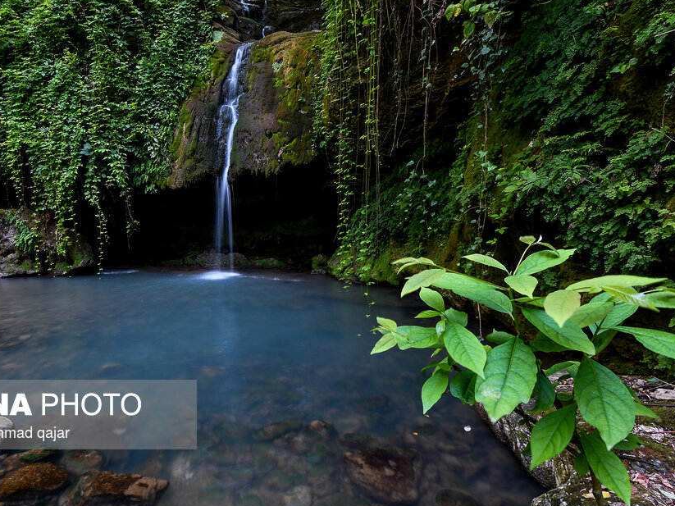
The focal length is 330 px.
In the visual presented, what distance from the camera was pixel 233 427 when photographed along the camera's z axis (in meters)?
2.14

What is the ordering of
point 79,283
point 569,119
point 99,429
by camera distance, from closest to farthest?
point 99,429, point 569,119, point 79,283

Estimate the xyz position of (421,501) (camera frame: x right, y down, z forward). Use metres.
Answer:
(0.41, 1.24, 1.63)

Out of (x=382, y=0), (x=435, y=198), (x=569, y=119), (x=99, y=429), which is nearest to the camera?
(x=99, y=429)

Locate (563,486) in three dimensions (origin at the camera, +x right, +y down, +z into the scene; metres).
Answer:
(0.93, 0.97, 1.39)

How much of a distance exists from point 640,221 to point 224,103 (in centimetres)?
803

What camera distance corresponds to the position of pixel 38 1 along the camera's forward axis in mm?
7768

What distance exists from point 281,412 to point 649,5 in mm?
3590

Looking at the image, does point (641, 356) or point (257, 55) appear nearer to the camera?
point (641, 356)

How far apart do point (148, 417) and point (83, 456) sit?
42 cm

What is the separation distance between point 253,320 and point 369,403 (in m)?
2.39

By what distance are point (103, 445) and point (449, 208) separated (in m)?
4.16

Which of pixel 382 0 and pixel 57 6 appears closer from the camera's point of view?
pixel 382 0

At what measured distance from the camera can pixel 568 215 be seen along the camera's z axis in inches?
94.2

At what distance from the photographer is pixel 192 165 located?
7405 mm

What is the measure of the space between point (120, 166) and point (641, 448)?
8820 millimetres

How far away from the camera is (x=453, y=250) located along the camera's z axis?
374cm

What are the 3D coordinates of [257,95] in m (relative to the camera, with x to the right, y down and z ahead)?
(-1.89, -3.62, 7.51)

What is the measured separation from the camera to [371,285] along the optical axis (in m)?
5.93

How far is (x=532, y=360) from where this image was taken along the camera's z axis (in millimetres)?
665

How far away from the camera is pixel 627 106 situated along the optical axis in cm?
226

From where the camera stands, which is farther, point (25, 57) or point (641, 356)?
point (25, 57)

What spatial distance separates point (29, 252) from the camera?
7011mm
